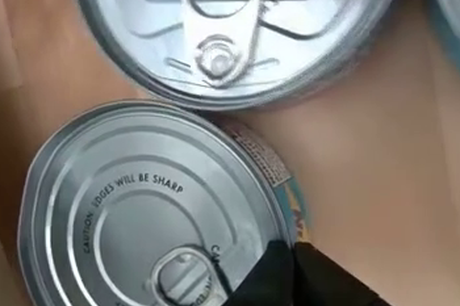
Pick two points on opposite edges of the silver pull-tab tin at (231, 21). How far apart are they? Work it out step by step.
Actual size ~ 1.9 cm
Endpoints: (183, 21), (258, 21)
Apparent size = 258 - 183 = 75 px
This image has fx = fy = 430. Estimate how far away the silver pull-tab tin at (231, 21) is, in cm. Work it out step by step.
Distance = focal length * actual size / apparent size = 430 * 1.9 / 75 = 10.9 cm
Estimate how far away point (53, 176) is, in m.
0.128
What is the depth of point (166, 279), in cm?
12.4
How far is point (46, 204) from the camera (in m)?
0.129
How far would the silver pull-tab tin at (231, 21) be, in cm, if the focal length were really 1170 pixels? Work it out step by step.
Distance = focal length * actual size / apparent size = 1170 * 1.9 / 75 = 29.6 cm
